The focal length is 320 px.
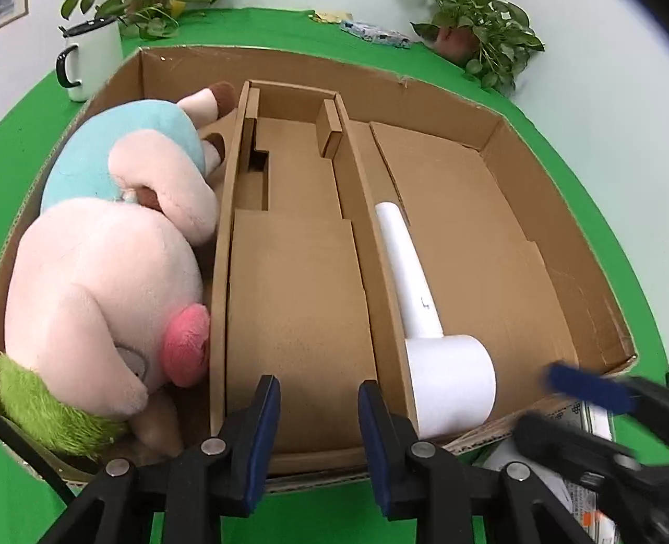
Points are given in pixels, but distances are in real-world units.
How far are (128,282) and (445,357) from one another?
0.456 ft

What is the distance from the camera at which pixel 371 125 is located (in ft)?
1.120

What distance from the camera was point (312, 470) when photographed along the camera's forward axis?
3.85 inches

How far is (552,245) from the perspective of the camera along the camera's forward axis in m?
0.287

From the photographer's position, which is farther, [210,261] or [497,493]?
[210,261]

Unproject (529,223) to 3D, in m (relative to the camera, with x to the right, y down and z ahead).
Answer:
(0.223, -0.060, 0.316)

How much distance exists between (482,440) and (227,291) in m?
0.131

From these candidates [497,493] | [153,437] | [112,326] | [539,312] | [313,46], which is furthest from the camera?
[313,46]

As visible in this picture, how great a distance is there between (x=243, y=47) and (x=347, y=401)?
0.310 metres

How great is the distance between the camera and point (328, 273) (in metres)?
0.160

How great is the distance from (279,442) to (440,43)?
110.5cm

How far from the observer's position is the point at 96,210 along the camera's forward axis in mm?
92

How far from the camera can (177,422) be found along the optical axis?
125 mm

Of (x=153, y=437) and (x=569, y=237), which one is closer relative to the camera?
(x=153, y=437)

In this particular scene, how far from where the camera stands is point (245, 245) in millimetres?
153

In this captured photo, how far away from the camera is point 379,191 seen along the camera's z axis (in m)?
0.281

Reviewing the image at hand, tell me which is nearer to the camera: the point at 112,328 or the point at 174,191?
the point at 112,328

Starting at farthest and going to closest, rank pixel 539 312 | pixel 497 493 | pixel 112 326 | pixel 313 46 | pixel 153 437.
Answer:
pixel 313 46 → pixel 539 312 → pixel 153 437 → pixel 112 326 → pixel 497 493

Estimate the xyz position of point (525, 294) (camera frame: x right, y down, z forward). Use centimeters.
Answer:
(18.1, 1.7, 26.4)

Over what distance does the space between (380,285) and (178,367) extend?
0.311 feet

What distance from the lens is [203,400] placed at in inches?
5.64

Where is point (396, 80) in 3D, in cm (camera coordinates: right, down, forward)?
(7.0, -21.1, 30.4)

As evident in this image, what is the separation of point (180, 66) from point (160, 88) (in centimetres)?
3.2
